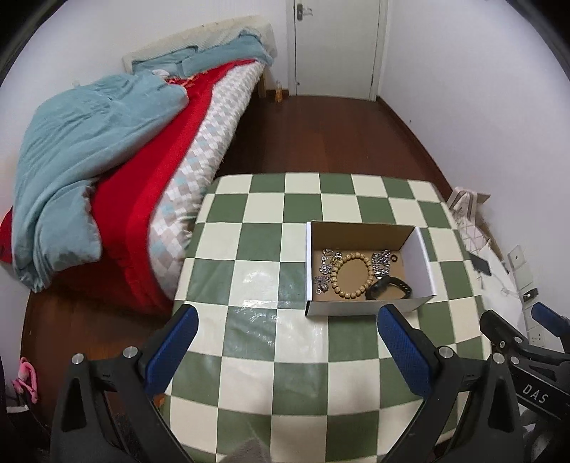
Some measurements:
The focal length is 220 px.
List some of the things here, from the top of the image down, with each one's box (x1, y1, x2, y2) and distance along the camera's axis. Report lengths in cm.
bed: [53, 16, 275, 315]; 35.3 cm
red blanket: [59, 59, 254, 314]; 36.1 cm
white cardboard box: [305, 222, 436, 316]; 29.4 cm
wooden bead bracelet: [331, 252, 374, 299]; 32.2 cm
black wristband: [365, 277, 412, 300]; 28.1 cm

